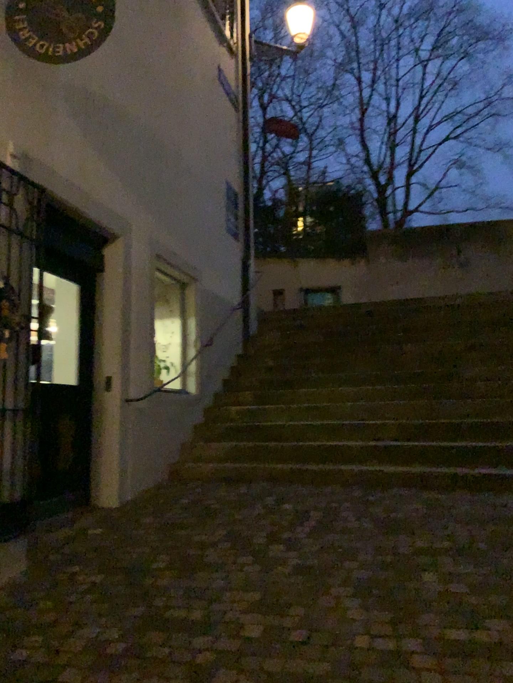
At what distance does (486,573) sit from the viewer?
270 cm

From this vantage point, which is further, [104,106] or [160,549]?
[104,106]

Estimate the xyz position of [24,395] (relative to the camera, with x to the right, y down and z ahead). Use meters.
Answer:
(-1.30, 0.34, 3.21)

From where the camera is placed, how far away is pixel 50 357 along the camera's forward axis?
443 centimetres

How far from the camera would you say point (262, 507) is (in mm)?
3982

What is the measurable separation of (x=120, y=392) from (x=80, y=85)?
226 cm

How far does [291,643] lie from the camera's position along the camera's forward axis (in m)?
2.24

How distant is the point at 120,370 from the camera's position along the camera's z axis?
4.49 meters

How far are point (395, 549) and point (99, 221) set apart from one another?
305 centimetres

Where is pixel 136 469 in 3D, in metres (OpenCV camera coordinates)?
(-0.95, 1.08, 4.55)

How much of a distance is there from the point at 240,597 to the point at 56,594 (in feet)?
3.04

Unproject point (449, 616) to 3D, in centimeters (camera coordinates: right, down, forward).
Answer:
(80, 116, 234)

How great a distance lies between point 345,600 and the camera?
2.53 m

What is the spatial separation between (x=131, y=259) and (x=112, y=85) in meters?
1.37

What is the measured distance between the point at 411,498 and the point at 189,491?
1733 mm

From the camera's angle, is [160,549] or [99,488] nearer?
[160,549]

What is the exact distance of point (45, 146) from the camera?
354cm

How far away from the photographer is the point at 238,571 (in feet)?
9.62

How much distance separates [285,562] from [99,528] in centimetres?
143

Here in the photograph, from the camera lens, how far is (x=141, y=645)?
2.29m
